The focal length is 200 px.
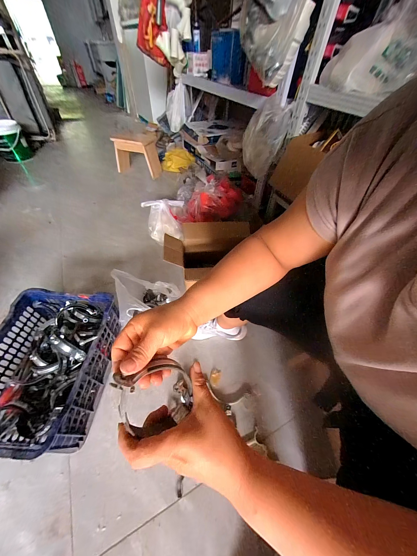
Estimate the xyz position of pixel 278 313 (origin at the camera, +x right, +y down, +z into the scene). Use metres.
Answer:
(0.165, 0.083, 0.462)

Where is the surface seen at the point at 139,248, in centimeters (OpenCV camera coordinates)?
(-39.7, -17.1, 113.1)

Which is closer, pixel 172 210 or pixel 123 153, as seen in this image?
pixel 172 210

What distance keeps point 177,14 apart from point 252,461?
2.46 metres

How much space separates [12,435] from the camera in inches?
22.09

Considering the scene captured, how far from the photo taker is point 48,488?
1.694ft

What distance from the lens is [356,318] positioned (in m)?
0.23

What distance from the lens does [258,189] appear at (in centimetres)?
113.8

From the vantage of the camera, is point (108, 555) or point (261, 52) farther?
point (261, 52)

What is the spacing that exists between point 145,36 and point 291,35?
1.28m

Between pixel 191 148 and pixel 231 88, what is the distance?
789 mm

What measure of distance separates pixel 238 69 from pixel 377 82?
29.44 inches

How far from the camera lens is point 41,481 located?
52.2 cm

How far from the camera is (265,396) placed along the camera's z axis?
2.164 feet

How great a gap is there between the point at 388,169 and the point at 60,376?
2.735 feet

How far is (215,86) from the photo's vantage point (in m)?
1.31

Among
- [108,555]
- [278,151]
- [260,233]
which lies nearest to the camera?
[260,233]

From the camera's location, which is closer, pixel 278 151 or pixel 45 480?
pixel 45 480

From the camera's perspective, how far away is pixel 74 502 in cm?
50.2

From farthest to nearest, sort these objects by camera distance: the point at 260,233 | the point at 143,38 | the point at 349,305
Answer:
the point at 143,38, the point at 260,233, the point at 349,305

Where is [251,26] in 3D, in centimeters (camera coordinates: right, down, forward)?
(16.9, -98.2, 76.9)

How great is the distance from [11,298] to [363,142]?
1.29 metres

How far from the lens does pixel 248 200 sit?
3.791 ft
